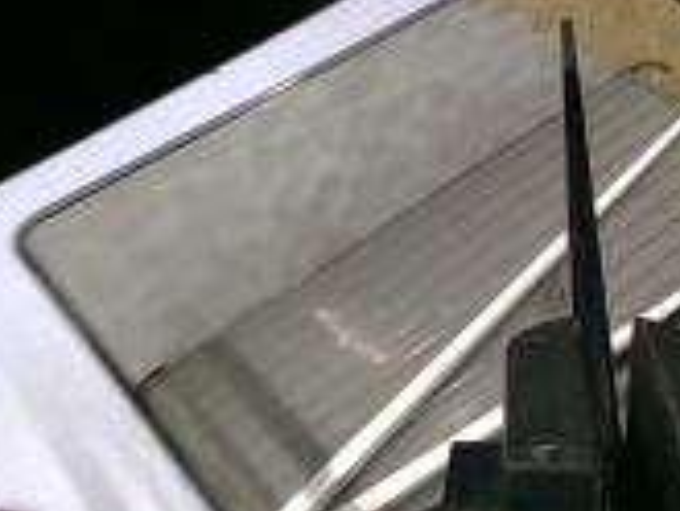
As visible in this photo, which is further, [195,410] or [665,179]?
[665,179]

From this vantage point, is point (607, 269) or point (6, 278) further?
point (6, 278)

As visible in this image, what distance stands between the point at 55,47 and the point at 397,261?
0.306 m

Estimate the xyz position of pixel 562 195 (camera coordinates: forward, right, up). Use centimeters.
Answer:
(33.6, 8.5, 2.3)

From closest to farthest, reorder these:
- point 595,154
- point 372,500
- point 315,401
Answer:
point 372,500 < point 315,401 < point 595,154

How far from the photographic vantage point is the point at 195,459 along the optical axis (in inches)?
11.50

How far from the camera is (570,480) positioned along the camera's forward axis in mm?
73

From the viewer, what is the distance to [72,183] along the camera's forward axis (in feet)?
1.351

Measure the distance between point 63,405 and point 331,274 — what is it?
101mm

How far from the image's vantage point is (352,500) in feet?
0.871

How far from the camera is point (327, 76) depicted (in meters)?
0.304

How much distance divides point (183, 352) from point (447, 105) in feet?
0.427

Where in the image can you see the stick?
(579,203)

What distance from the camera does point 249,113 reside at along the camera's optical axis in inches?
11.60

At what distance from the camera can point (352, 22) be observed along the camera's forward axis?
456 mm

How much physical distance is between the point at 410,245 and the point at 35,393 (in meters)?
0.140

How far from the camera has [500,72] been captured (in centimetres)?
34.4

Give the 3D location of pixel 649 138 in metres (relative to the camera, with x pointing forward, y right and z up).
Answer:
(0.348, 0.124, 0.048)
